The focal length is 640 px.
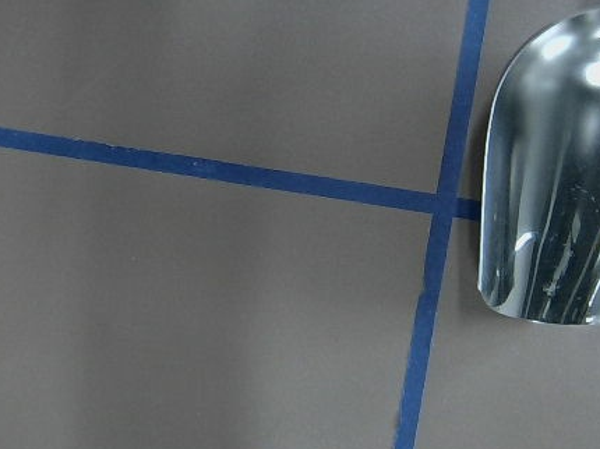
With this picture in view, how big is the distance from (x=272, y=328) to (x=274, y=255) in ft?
0.120

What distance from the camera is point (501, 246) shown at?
1.016 feet

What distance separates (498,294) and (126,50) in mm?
219

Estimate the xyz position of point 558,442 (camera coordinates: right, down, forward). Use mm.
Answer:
(127, 107, 332)

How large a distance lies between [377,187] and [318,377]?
0.100 m

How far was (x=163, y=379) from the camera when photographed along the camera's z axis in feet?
1.079

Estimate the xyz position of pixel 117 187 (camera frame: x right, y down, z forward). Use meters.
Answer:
(-0.093, -0.019, 0.323)

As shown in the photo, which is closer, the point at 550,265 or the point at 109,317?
the point at 550,265

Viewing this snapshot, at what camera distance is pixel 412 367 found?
1.080 feet

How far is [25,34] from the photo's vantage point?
0.317 metres

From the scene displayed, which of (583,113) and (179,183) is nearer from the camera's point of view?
(583,113)

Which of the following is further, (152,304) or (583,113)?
(152,304)

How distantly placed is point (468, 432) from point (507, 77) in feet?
0.570

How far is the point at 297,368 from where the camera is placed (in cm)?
32.9

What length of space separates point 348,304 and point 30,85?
0.196 metres

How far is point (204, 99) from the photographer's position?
0.320 m

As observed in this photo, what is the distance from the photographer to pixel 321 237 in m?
0.325

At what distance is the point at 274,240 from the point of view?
0.325 m

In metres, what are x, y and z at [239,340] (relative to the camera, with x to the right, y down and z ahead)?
(-0.031, 0.059, 0.328)

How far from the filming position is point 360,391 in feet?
1.082

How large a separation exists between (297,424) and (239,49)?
0.191 metres
